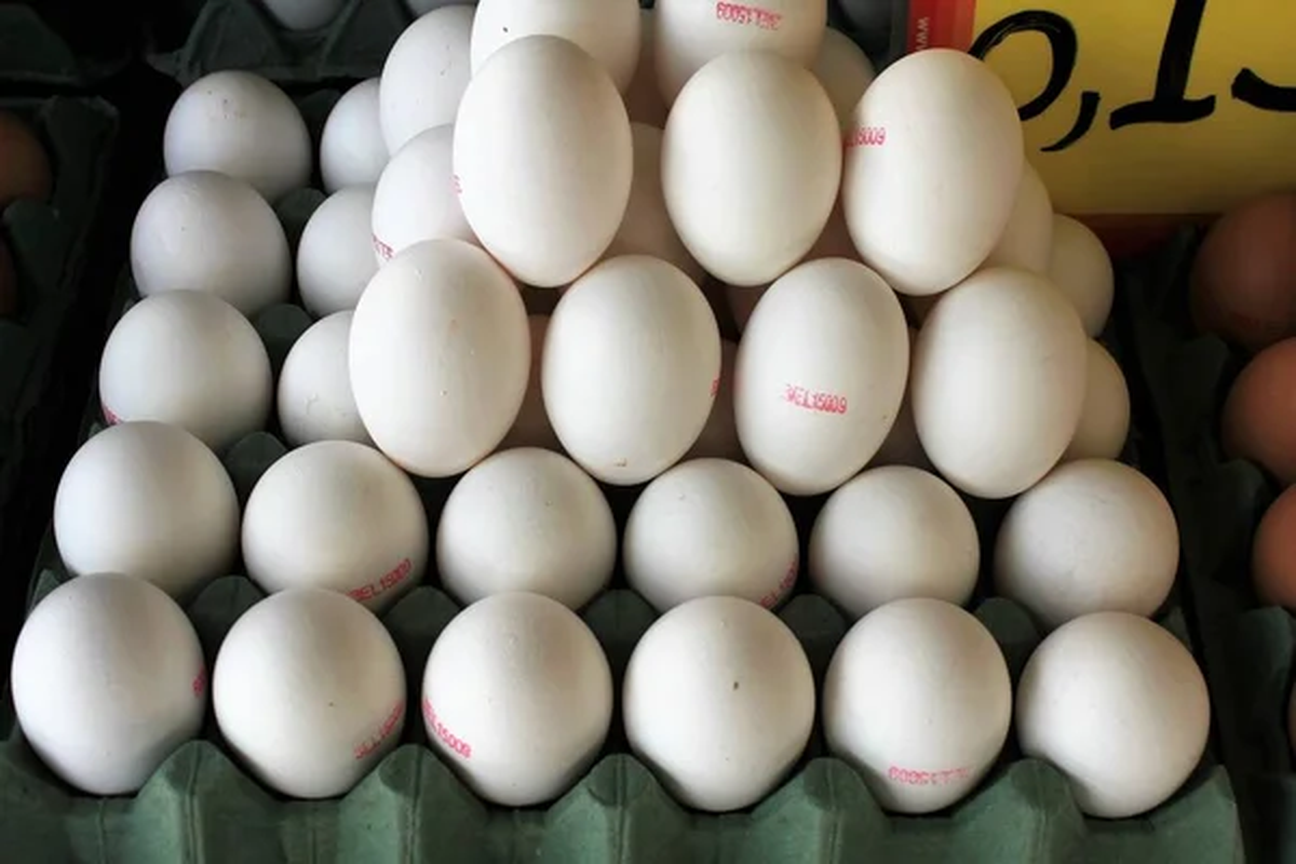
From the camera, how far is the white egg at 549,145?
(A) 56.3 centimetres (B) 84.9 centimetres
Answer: (A) 56.3 centimetres
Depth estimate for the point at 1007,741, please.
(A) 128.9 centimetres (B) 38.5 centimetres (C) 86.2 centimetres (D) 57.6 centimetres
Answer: (D) 57.6 centimetres
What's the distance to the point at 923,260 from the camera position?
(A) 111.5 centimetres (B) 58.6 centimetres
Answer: (B) 58.6 centimetres
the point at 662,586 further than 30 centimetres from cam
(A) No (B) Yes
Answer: (B) Yes
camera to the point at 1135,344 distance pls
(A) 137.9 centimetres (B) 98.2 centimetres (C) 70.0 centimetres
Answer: (C) 70.0 centimetres
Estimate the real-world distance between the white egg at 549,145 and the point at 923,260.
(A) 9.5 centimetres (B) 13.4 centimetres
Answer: (A) 9.5 centimetres
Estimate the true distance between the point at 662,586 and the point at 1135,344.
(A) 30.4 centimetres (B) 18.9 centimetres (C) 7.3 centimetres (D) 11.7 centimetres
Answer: (B) 18.9 centimetres
